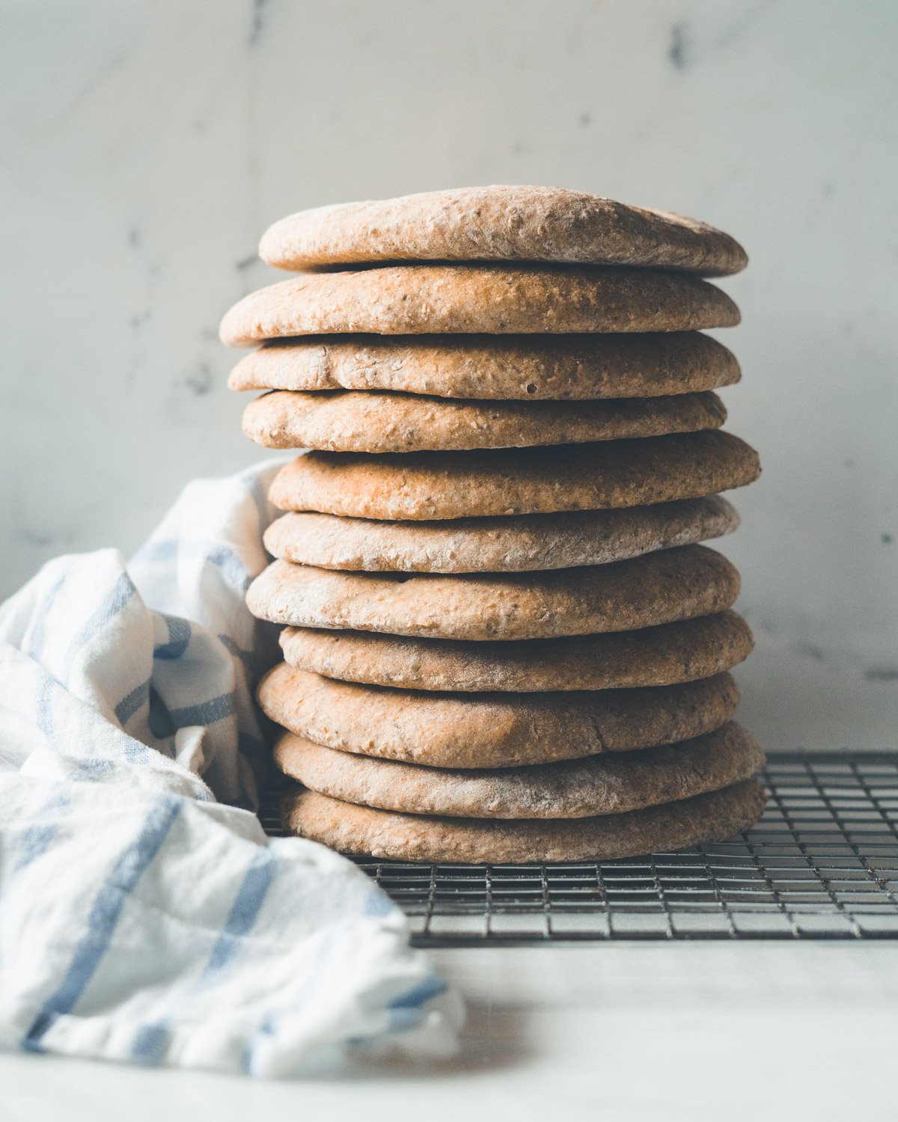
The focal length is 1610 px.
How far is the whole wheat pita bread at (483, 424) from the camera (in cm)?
47.1
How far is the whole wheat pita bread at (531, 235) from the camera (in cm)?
46.1
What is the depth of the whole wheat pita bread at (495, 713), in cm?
48.7
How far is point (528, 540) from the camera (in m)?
0.477
